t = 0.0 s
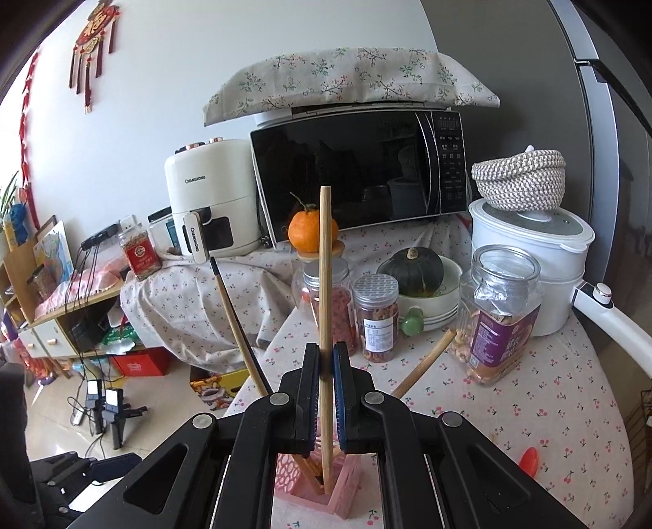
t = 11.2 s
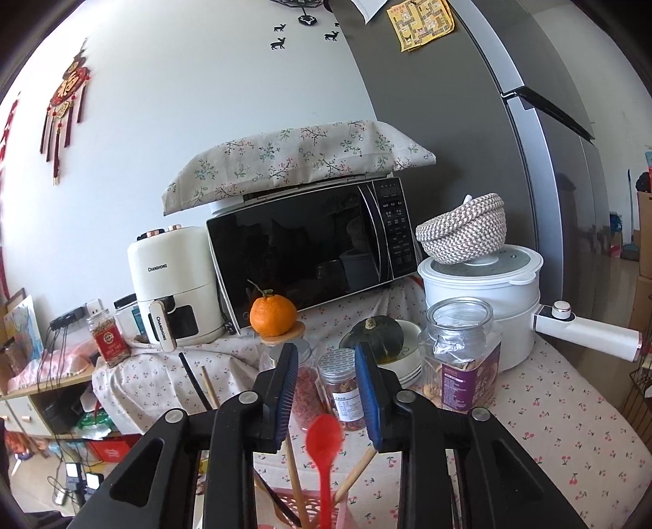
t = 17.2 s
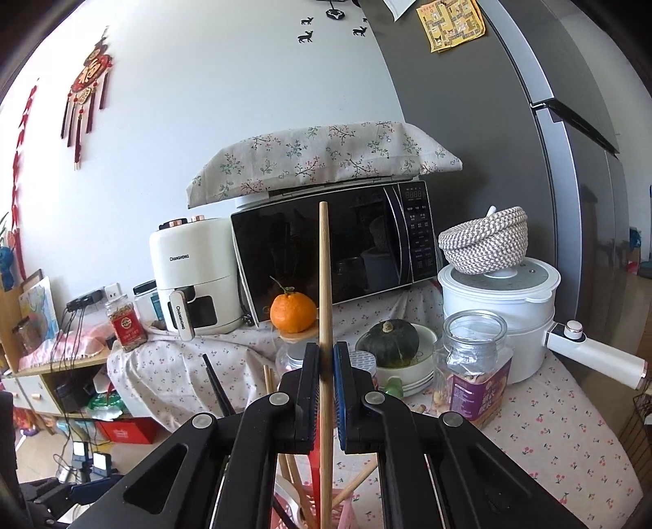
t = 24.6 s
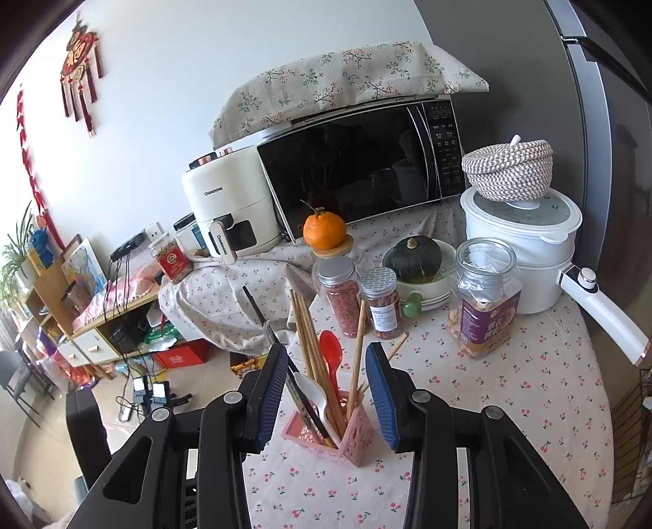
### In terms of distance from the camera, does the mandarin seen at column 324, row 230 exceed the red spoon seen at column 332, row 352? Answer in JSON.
{"result": true}

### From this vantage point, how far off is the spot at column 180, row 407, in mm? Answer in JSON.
{"result_mm": 809}

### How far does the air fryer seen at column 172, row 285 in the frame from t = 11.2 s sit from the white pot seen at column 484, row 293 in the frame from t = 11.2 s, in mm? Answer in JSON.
{"result_mm": 607}

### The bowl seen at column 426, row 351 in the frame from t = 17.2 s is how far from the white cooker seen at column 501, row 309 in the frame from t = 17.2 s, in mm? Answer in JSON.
{"result_mm": 158}

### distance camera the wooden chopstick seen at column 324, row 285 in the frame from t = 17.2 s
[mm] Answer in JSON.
{"result_mm": 154}

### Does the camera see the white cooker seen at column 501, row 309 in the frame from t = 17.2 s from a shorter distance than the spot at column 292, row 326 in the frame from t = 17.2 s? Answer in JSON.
{"result": true}

